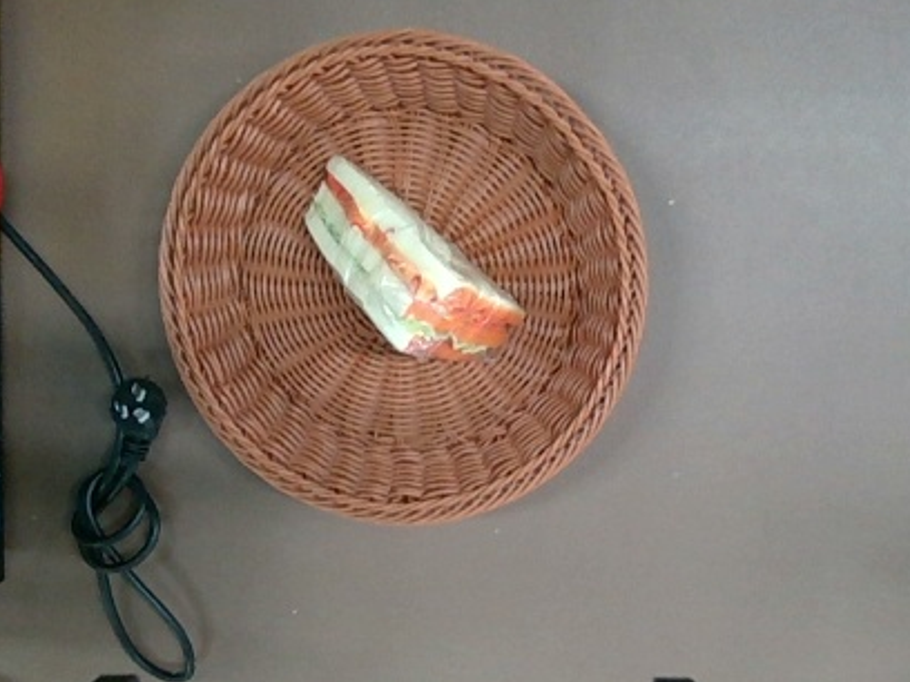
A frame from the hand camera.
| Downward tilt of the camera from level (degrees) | 81 deg |
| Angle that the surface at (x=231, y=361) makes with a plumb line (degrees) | 33 deg |
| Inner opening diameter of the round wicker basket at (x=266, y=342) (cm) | 27.2cm |
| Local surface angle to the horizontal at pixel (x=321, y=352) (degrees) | 2 deg |
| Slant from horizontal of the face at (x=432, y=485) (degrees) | 60 deg |
